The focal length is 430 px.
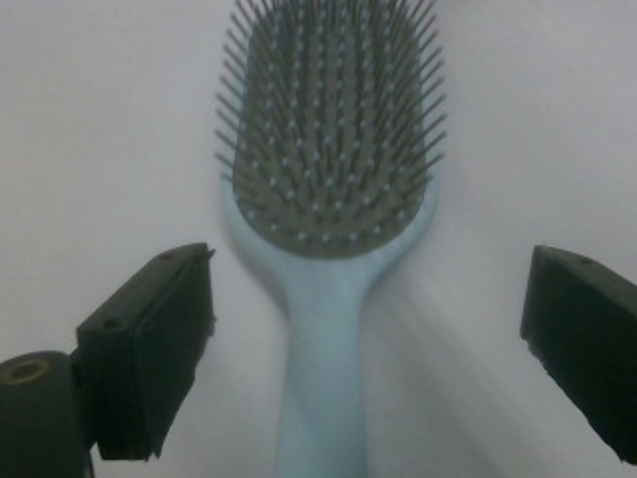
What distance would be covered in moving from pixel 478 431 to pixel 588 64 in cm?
14.7

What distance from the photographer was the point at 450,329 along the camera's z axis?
0.457 ft

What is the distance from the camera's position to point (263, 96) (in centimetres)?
13.5

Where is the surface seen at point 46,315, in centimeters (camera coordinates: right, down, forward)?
(-9.1, 2.6, 14.6)

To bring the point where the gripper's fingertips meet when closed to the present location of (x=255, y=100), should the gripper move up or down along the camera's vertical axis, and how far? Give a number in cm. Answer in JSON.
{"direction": "up", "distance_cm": 5.0}

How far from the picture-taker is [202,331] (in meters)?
0.091

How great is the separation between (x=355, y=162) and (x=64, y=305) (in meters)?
0.109

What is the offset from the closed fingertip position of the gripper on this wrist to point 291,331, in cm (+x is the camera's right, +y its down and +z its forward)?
(-1.8, 1.8, 0.3)

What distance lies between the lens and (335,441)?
0.091 m

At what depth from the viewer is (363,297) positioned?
10.9 centimetres

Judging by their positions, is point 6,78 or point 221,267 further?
point 6,78

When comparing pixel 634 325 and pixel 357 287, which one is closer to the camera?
pixel 634 325

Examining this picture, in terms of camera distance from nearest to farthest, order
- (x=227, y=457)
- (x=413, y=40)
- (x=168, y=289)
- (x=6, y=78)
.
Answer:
1. (x=168, y=289)
2. (x=227, y=457)
3. (x=413, y=40)
4. (x=6, y=78)

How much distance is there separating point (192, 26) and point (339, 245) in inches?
5.28

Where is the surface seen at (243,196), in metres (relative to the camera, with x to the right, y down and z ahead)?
(-0.021, -0.012, 0.120)

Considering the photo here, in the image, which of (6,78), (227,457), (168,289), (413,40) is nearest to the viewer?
(168,289)

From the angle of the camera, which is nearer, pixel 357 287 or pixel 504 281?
pixel 357 287

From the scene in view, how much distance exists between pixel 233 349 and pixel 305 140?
2.76 inches

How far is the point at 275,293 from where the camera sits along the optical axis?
0.477 feet

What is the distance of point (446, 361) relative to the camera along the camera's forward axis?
13.6 cm

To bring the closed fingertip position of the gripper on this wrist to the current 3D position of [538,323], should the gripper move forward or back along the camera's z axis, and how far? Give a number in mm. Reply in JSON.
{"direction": "back", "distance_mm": 20}

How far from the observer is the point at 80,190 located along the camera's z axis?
16.1 cm

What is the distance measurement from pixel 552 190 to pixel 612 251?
2.9 cm

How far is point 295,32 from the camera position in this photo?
0.145 metres

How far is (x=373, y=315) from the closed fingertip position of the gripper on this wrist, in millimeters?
36

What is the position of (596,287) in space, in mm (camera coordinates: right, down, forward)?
(49, 9, 75)

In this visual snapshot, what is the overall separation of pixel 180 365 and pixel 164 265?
20 mm
